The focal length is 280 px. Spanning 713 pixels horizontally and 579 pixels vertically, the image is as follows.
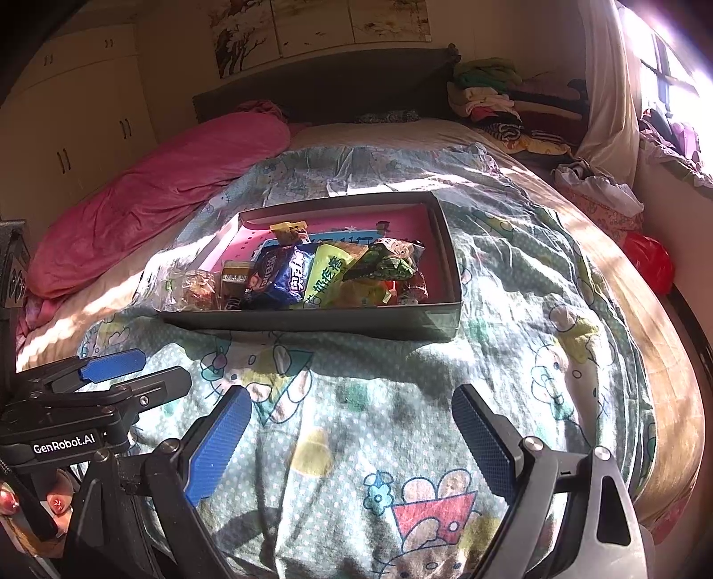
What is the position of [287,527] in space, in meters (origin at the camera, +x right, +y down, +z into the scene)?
(-0.043, 0.139, 0.132)

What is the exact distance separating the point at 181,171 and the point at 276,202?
0.417 meters

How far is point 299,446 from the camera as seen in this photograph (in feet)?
0.553

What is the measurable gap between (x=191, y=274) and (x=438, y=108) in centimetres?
201.1

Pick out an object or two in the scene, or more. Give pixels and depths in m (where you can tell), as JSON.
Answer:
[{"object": "pink blanket roll", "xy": [156, 196], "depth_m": 0.530}, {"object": "yellow-green pack", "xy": [328, 274], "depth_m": 0.228}, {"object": "red bag", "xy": [649, 263]}, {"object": "dark green pack", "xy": [388, 263], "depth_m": 0.195}]

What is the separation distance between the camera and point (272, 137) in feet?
2.899

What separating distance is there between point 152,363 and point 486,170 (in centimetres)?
70.7

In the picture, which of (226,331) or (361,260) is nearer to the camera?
(361,260)

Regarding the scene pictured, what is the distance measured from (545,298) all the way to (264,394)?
27.4cm

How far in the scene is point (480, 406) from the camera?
0.294ft

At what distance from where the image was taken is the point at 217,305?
9.47 inches

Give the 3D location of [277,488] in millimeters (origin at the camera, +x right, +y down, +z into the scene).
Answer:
(-50, 116, 148)

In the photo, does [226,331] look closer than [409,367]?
No

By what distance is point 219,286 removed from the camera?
0.239 m

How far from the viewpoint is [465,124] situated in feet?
4.194

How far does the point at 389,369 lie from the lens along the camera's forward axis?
20.1cm

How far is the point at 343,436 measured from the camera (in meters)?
0.172

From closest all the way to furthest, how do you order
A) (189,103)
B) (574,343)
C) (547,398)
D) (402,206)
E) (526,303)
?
(547,398)
(574,343)
(526,303)
(402,206)
(189,103)
